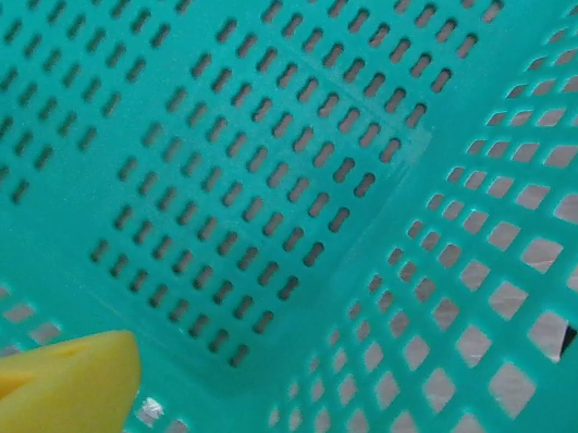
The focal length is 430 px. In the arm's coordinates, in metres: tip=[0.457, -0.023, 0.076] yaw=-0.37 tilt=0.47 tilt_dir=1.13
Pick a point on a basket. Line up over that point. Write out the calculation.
Basket: pixel (337, 160)
Going straight down, the gripper lands at: (344, 277)
Gap right in the image ≈ -0.002 m
Gap up in the image ≈ 0.046 m
Image right, in the arm's axes = (cos(yaw), sin(yaw)) = (cos(-0.37), sin(-0.37)) = (0.932, -0.362)
Image up, in the arm's axes = (-sin(yaw), cos(yaw)) = (0.362, 0.932)
Move = gap right · image right + gap up · image up = -0.002 · (0.932, -0.362) + 0.046 · (0.362, 0.932) = (0.015, 0.044) m
New position = tip + move = (0.457, -0.023) + (0.015, 0.044) = (0.472, 0.021) m
Distance to move = √(0.015² + 0.044²) = 0.046 m
Lined up before moving (within 0.02 m)? 0.046 ≥ 0.02, so no
